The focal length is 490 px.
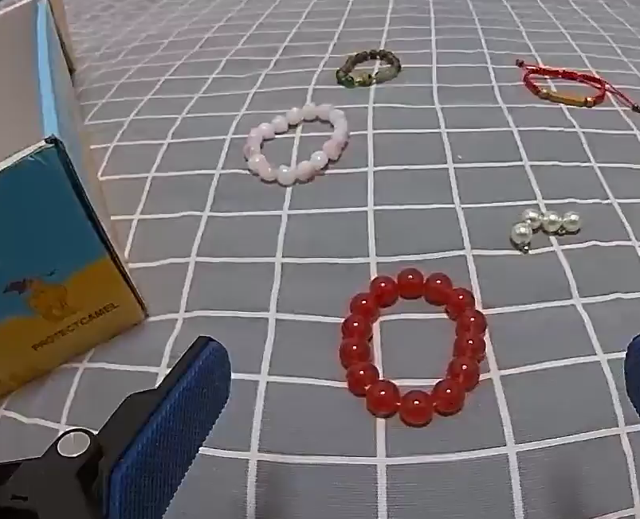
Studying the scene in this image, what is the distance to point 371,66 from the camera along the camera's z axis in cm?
40.5

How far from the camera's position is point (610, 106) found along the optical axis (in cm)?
32.7

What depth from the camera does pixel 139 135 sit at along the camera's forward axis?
0.36 metres

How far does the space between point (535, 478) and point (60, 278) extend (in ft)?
0.70

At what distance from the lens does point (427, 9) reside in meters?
0.51

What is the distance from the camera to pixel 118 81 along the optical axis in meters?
0.44

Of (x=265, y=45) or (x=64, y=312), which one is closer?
(x=64, y=312)

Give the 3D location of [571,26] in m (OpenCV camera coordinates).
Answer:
(0.281, -0.268, 0.462)

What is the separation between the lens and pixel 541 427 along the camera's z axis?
0.17 meters

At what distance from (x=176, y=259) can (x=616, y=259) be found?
0.800 feet

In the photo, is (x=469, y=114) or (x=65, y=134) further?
(x=469, y=114)

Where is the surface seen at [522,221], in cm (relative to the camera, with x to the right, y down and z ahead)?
(11.1, -2.0, 25.2)

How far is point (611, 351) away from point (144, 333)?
0.23 m

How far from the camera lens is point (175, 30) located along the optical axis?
540mm

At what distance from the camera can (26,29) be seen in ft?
0.98

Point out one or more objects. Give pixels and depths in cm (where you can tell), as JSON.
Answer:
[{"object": "dark green bracelet", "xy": [368, 68]}, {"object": "red bead bracelet", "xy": [412, 349]}, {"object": "pink bracelet", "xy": [296, 144]}, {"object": "grey checked bed sheet", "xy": [430, 5], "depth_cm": 52.9}, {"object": "pearl string", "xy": [546, 223]}]

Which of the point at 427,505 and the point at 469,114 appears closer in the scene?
the point at 427,505

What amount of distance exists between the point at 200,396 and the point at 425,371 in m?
0.12
